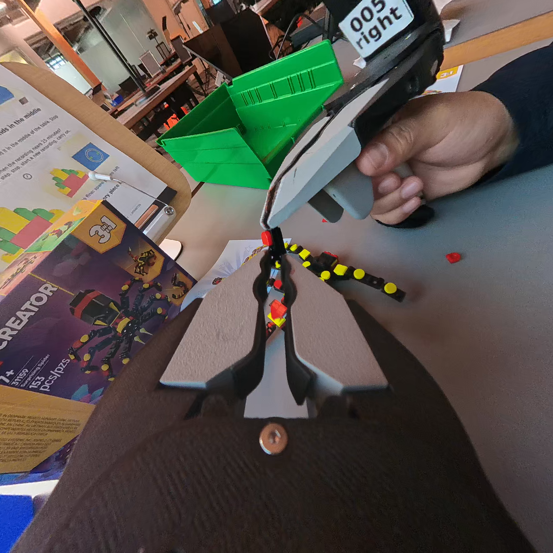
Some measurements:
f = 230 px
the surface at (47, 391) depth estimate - 176 millimetres.
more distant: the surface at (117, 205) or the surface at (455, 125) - The surface at (117, 205).
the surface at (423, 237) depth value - 206 millimetres.
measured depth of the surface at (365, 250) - 224 millimetres.
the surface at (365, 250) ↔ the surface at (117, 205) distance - 295 millimetres.
